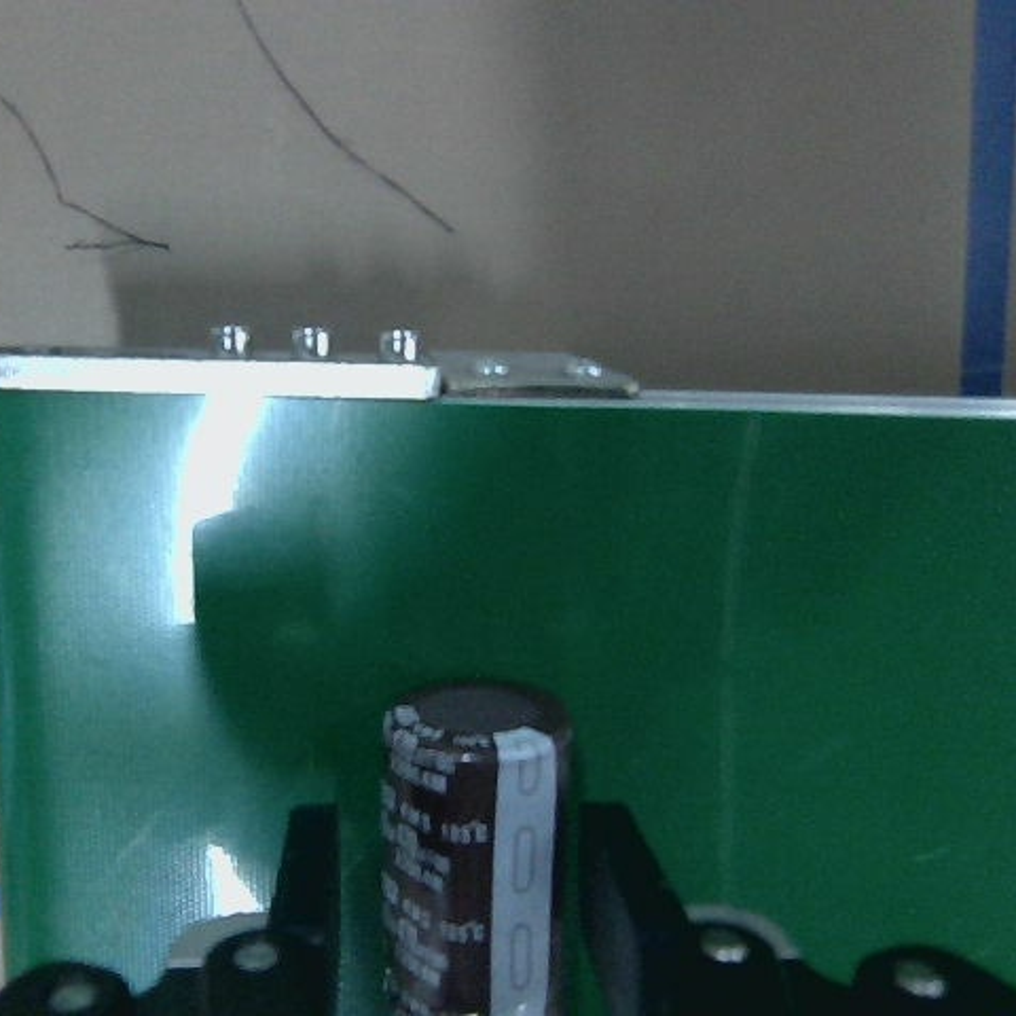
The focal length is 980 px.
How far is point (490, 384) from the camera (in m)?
0.163
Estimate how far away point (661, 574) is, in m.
0.167
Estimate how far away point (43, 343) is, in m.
0.229
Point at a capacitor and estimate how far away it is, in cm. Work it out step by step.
Location: (475, 777)
Opposite edges: (386, 849), (561, 849)
Size in pixels = 561 − 386 = 175 px
Real size ≈ 2.8 cm
Depth = focal length × real size / size in pixels = 980 × 2.8 / 175 = 15.7 cm
